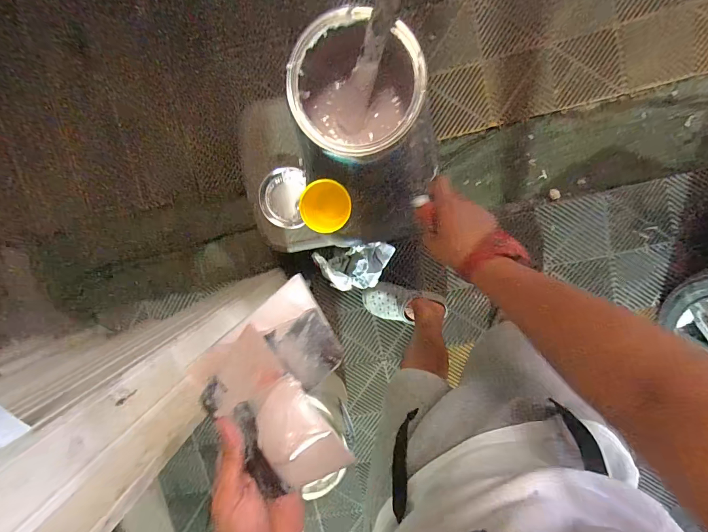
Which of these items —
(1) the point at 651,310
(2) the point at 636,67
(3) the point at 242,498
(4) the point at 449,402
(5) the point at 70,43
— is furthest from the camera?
(1) the point at 651,310

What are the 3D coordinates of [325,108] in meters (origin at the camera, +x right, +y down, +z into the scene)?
(-0.042, -0.231, 0.541)

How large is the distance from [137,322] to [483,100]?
1.427 meters

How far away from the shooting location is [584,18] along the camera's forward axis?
1.104m

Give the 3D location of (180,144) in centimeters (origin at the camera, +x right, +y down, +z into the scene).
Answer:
(-57.8, -40.6, 123.2)

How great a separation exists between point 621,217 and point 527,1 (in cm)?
71.9

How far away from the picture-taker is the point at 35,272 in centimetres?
123.9

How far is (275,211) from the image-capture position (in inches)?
38.71

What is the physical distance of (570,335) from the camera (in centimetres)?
34.2

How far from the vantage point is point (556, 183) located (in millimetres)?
1218

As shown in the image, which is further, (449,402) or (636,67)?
(636,67)

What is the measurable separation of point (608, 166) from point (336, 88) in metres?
1.105

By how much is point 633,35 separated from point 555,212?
1.795ft

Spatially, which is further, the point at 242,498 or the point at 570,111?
the point at 570,111

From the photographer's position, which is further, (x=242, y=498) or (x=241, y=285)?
(x=241, y=285)

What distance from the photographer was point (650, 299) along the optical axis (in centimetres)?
122.1

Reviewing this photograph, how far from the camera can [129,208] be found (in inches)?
50.60

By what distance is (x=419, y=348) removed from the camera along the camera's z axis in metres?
0.991

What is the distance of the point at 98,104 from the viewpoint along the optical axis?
1132 mm

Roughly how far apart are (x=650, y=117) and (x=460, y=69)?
24.33 inches

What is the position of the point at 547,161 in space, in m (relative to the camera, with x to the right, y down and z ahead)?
(0.635, -0.342, 1.210)

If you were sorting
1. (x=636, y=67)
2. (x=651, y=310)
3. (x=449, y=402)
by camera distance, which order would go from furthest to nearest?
(x=651, y=310), (x=636, y=67), (x=449, y=402)

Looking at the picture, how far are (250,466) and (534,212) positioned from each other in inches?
46.46
